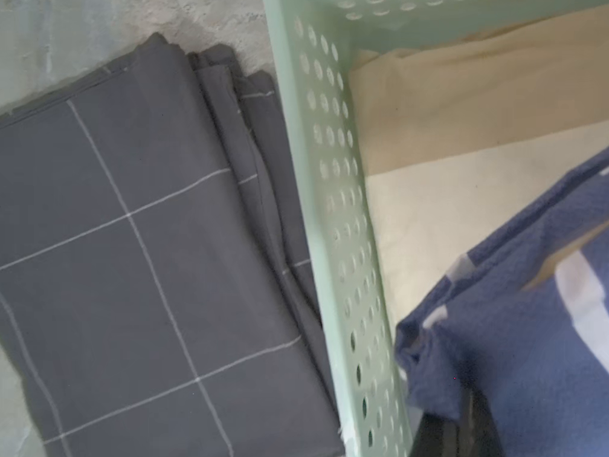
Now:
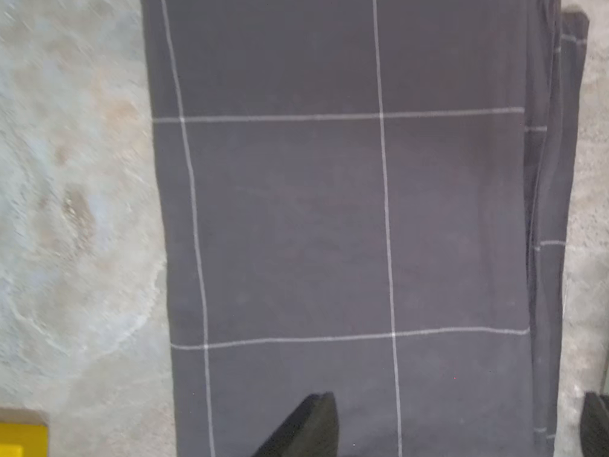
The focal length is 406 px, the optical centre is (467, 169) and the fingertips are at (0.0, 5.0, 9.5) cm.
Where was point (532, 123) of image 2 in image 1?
[240, 176]
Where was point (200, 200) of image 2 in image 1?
[22, 328]
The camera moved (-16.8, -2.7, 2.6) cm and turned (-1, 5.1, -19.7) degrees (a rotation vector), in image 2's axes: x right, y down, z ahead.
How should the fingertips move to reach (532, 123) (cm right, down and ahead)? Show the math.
Same point in image 1: (240, 176)
Lens distortion: small
Without the rotation = (240, 176) rotated by (1, -5.1, 19.7) degrees = (203, 82)
Parallax in x = 203 - 532 = -329 px
Pixels from centre = 203 - 467 = -264 px
Depth = (focal length * move right - pixels from centre * move ahead) / parallax = (406 * (-16.8) - (-264) * 2.6) / (-329) = (-6820.8 - (-686.4)) / (-329) = -6134.4 / (-329) = 18.6 cm
Right of the camera = (x - centre x) * depth / focal length = (532 - 467) * 18.6 / 406 = 3.0 cm
Down from the camera = (y - centre y) * depth / focal length = (123 - 169) * 18.6 / 406 = -2.1 cm
From the fingertips = (right, down, depth) - fingertips = (3.0, -2.1, 18.6) - (0.0, 5.0, 9.5) = (3.0, -7.1, 9.1) cm
Would the fingertips close on that exact spot? no
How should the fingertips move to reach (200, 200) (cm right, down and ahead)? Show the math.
Same point in image 1: (22, 328)
Lens distortion: small
Without the rotation = (22, 328) rotated by (1, -5.1, 19.7) degrees = (-95, 155)
Parallax in x = -95 - 200 = -295 px
Pixels from centre = -95 - 467 = -562 px
Depth = (focal length * move right - pixels from centre * move ahead) / parallax = (406 * (-16.8) - (-562) * 2.6) / (-295) = (-6820.8 - (-1461.2)) / (-295) = -5359.6 / (-295) = 18.2 cm
Right of the camera = (x - centre x) * depth / focal length = (200 - 467) * 18.2 / 406 = -12.0 cm
Down from the camera = (y - centre y) * depth / focal length = (200 - 169) * 18.2 / 406 = 1.4 cm
From the fingertips = (right, down, depth) - fingertips = (-12.0, 1.4, 18.2) - (0.0, 5.0, 9.5) = (-12.0, -3.6, 8.7) cm
Would the fingertips close on that exact spot? no
